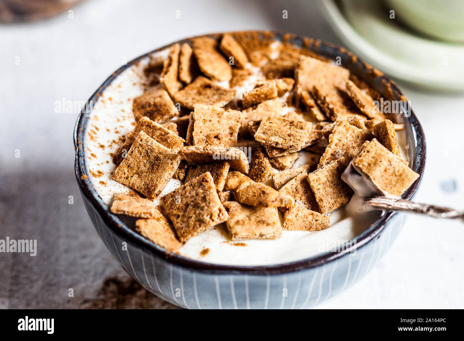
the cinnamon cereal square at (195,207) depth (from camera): 257 mm
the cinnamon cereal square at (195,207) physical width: 22 mm
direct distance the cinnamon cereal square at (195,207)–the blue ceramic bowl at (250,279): 36 mm
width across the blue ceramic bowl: 112 mm
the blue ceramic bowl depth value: 240 mm
